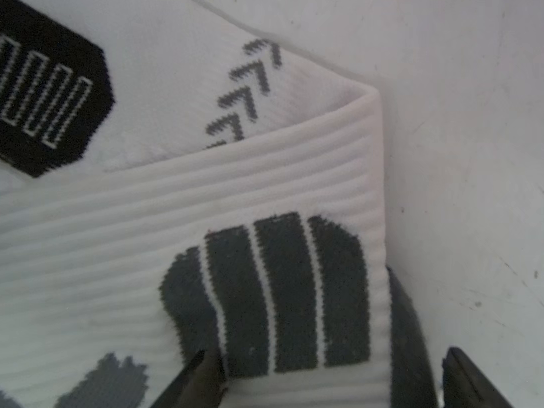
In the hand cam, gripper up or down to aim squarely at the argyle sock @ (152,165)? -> up
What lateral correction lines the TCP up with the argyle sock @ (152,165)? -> left: 0.049 metres
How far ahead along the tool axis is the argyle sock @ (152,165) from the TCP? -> 0.028 metres
